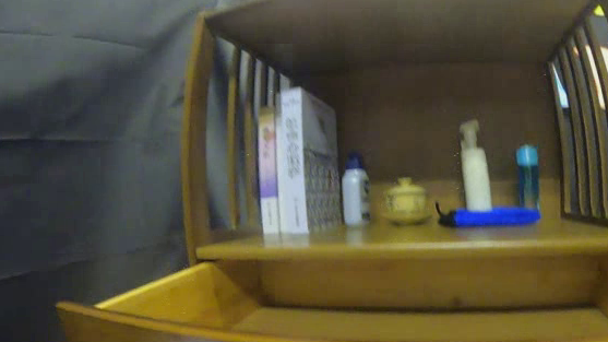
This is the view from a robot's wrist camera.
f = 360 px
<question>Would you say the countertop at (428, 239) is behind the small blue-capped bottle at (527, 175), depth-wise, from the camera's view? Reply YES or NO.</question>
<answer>NO</answer>
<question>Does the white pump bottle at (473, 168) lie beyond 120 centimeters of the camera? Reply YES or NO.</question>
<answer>NO</answer>
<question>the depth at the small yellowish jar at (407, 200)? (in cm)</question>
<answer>Roughly 54.0 centimeters</answer>
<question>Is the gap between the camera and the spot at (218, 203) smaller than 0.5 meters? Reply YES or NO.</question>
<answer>NO</answer>
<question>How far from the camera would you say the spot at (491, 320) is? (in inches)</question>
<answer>Roughly 13.5 inches</answer>
